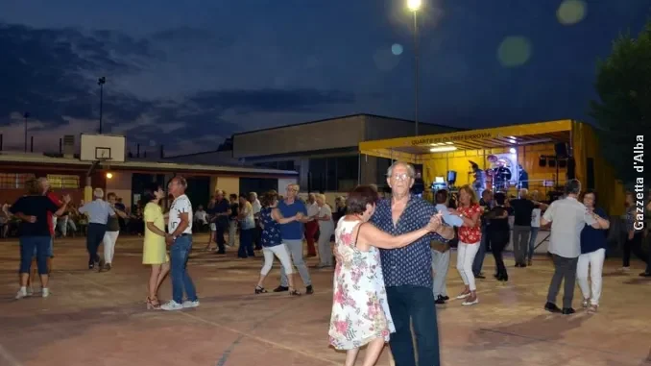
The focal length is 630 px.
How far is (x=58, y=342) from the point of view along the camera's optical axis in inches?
258

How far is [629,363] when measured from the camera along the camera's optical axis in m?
5.82

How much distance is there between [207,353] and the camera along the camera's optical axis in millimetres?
6109

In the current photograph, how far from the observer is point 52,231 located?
30.7 feet

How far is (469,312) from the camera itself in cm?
836

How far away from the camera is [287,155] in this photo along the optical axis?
135 feet

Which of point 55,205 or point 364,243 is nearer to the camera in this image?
point 364,243

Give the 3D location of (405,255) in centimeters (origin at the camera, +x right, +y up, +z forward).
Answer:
(57, -51, 446)

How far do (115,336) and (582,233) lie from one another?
6.09m

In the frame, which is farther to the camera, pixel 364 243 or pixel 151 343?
pixel 151 343

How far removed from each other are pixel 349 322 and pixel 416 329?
1.60 feet

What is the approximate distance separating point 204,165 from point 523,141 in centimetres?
1892

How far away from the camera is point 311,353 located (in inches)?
240

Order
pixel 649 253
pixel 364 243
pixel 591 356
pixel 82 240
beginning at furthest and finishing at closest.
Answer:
1. pixel 82 240
2. pixel 649 253
3. pixel 591 356
4. pixel 364 243

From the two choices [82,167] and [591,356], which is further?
[82,167]

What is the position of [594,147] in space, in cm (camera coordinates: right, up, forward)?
(891, 118, 2077)

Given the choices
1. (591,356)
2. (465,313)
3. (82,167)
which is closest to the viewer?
(591,356)

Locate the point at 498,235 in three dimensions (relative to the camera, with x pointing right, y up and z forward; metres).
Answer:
(3.19, -0.97, 11.55)

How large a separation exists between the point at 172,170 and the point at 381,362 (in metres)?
29.8

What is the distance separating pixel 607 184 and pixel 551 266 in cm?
951

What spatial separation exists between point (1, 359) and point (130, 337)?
4.28 feet

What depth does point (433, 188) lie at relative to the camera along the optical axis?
27.0 m

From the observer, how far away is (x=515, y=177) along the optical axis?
2517 cm
